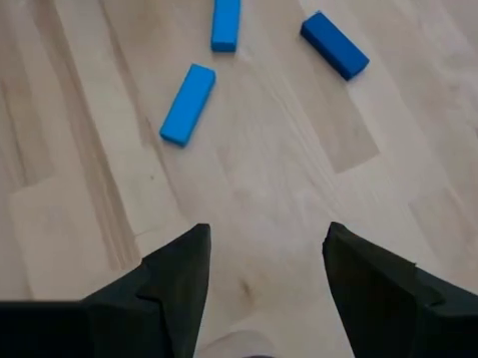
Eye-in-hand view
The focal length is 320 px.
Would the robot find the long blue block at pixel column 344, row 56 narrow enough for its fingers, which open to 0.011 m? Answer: no
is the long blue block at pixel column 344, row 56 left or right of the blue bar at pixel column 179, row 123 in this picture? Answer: right
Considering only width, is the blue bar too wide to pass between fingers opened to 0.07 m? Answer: no
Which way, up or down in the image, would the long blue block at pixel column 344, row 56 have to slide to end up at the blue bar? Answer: down
